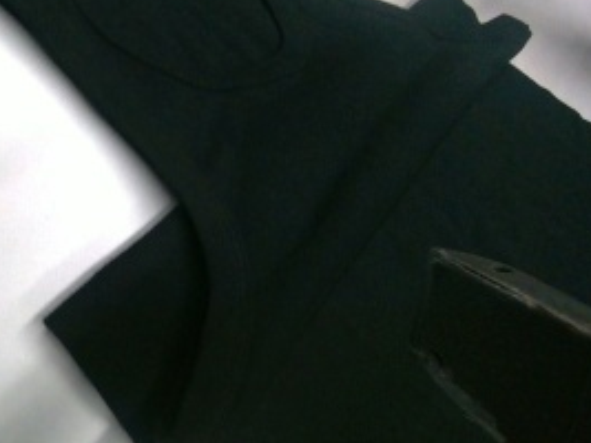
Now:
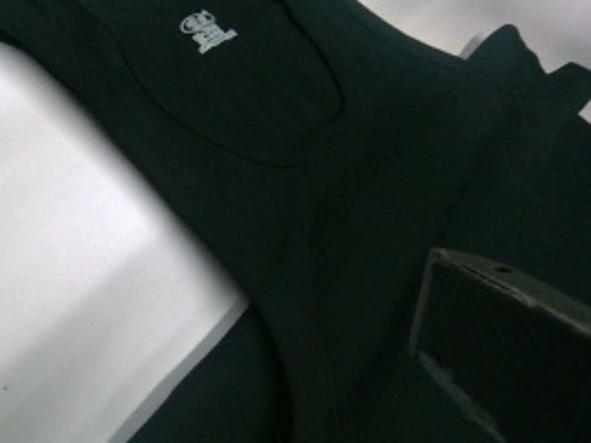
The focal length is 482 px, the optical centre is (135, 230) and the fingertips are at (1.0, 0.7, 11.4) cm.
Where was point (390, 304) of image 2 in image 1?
[315, 208]
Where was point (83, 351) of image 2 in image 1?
[13, 238]
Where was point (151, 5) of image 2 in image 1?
out of view
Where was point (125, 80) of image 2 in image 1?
[67, 9]
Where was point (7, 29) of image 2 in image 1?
out of view
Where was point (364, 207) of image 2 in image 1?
[294, 126]
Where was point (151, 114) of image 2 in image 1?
[91, 39]
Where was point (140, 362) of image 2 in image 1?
[70, 249]
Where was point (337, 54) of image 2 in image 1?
out of view
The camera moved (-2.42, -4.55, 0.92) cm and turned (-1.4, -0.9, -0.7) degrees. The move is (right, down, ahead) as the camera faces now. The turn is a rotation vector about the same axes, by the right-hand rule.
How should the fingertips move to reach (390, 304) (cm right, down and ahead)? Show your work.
In image 1: (315, 208)
Lens distortion: small
Without the rotation = (315, 208) rotated by (1.4, 0.9, 0.7) degrees = (324, 198)
Shift in y = 198 - 304 = -106 px
Pixels from centre = 198 - 230 = -32 px
Depth = (focal length * move down - pixels from centre * move ahead) / shift = (482 * (-4.55) - (-32) * 0.92) / (-106) = (-2193.1 - (-29.44)) / (-106) = -2163.66 / (-106) = 20.4 cm
Right of the camera = (x - centre x) * depth / focal length = (390 - 135) * 20.4 / 482 = 10.8 cm
Down from the camera = (y - centre y) * depth / focal length = (304 - 230) * 20.4 / 482 = 3.1 cm
From the fingertips = (right, down, depth) - fingertips = (10.8, 3.1, 20.4) - (1.0, 0.7, 11.4) = (9.8, 2.4, 9.0) cm
Between the fingers? no
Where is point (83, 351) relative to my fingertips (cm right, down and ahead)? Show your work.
In image 1: (13, 238)
Lens distortion: small
Without the rotation = (13, 238) rotated by (1.4, 0.9, 0.7) degrees = (21, 225)
Shift in y = 225 - 351 = -126 px
Pixels from centre = 225 - 230 = -5 px
Depth = (focal length * move down - pixels from centre * move ahead) / shift = (482 * (-4.55) - (-5) * 0.92) / (-126) = (-2193.1 - (-4.6)) / (-126) = -2188.5 / (-126) = 17.4 cm
Right of the camera = (x - centre x) * depth / focal length = (83 - 135) * 17.4 / 482 = -1.9 cm
Down from the camera = (y - centre y) * depth / focal length = (351 - 230) * 17.4 / 482 = 4.4 cm
From the fingertips = (right, down, depth) - fingertips = (-1.9, 4.4, 17.4) - (1.0, 0.7, 11.4) = (-2.9, 3.7, 6.0) cm
Between the fingers? no
